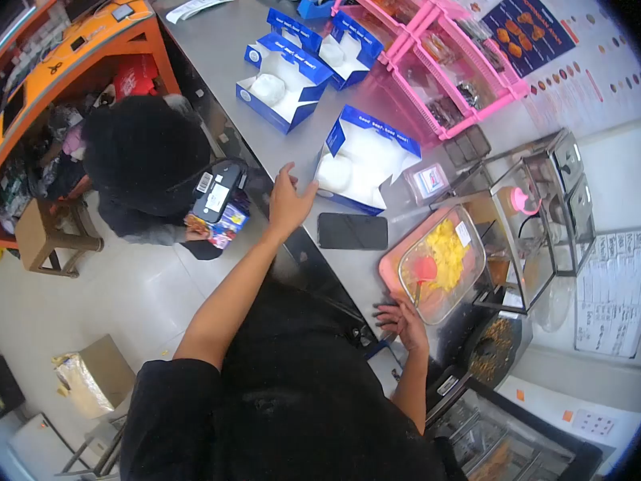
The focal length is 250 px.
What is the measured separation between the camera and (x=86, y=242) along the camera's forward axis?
101.0 cm

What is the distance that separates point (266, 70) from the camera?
0.516 meters

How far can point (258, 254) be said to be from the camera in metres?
0.398

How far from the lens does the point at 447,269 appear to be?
593 millimetres

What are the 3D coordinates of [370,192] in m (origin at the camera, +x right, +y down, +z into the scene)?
(0.121, -0.115, 0.579)

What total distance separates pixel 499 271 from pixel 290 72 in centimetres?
84.4

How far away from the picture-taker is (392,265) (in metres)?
0.596

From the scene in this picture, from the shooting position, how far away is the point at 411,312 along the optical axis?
1.773 ft

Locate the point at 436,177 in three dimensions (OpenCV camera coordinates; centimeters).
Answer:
(33.4, -18.0, 63.6)

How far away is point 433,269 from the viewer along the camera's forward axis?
56.4 cm

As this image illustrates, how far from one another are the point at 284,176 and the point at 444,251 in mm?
451

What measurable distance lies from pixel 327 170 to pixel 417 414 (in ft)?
1.845

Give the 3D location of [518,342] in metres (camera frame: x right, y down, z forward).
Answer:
(0.778, 0.386, 0.662)

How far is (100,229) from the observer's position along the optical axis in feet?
3.623

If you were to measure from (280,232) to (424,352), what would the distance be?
426 millimetres

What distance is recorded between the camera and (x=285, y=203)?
44.0 cm

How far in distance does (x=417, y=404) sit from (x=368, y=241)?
1.286 ft

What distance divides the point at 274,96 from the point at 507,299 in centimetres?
88.5
